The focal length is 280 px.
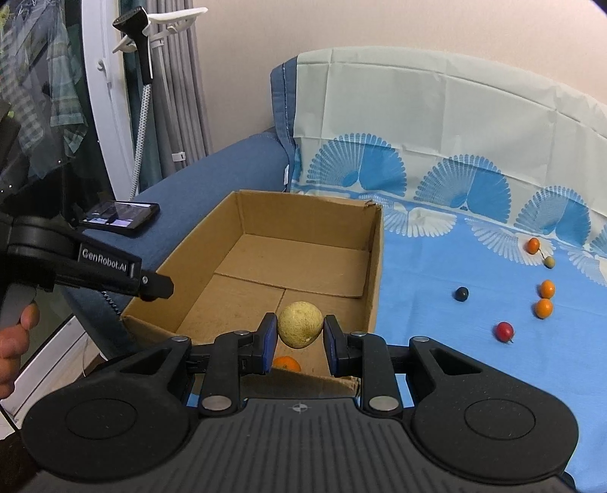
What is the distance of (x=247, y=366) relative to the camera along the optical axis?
0.307 ft

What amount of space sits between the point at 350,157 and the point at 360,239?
11.49 inches

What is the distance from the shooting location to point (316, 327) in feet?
0.418

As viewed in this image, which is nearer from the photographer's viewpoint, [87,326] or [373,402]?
[373,402]

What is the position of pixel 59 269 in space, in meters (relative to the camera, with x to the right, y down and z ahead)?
(-0.118, 0.007, 0.101)

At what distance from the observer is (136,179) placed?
0.743m

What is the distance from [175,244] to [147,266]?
0.203 feet

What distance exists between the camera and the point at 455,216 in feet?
2.105

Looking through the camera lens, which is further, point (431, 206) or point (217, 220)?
point (431, 206)

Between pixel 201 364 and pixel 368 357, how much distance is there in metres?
0.056

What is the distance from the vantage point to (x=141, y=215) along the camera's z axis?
1.259ft

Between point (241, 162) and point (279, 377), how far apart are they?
1.678 feet

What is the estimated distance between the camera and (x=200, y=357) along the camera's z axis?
8.9 centimetres

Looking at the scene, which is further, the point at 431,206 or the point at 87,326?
the point at 431,206

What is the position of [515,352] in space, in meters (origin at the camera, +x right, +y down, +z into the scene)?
(0.343, 0.157, 0.337)

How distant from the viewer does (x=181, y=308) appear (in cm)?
39.5

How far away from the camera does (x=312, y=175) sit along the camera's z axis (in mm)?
751

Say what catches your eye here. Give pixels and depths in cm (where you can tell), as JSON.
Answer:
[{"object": "yellow fruit", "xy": [301, 324], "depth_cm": 12.5}, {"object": "open cardboard box", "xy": [374, 266]}, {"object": "orange fruit", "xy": [287, 364]}, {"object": "patterned cloth", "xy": [436, 296], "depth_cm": 45.7}]
